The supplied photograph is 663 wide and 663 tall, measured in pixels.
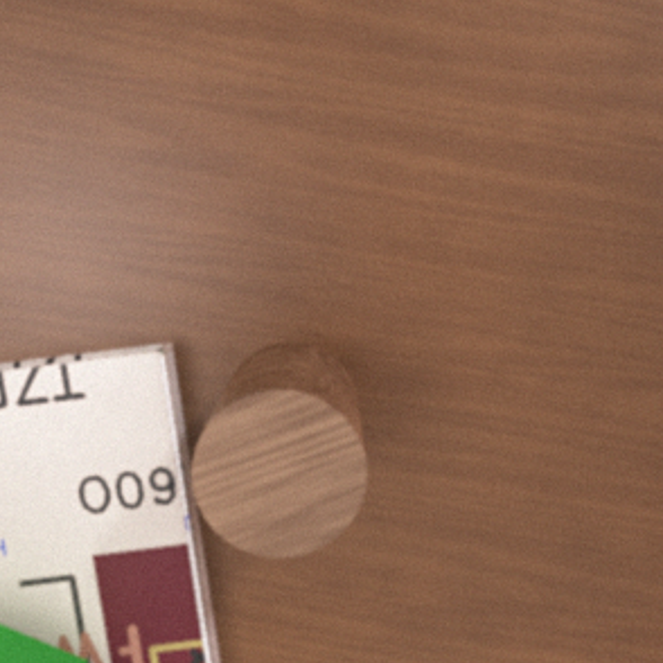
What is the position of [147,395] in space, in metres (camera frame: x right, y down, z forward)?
(-0.047, 0.016, 0.194)

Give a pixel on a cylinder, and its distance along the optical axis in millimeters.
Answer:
(283, 454), 156 millimeters

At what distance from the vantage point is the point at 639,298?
20.2 cm

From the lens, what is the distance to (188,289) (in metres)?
0.201

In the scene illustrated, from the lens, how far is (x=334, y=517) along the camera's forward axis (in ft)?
0.520

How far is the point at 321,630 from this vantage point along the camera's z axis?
21.8cm

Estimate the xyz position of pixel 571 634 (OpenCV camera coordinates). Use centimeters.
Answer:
(6.9, 8.7, 21.9)

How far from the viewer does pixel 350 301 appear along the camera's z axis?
201 mm

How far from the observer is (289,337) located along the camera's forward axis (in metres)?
0.203

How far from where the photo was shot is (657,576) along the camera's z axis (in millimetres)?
216

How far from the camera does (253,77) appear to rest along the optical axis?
191mm

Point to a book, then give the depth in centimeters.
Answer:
(32,553), 20.1 centimeters
